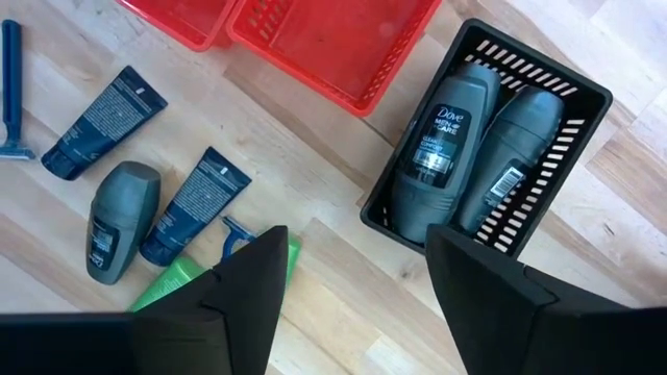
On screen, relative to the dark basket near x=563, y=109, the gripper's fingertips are lower.
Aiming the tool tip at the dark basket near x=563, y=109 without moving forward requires 15.2 centimetres to the right and 2.3 centimetres up.
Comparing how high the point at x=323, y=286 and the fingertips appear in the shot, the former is lower.
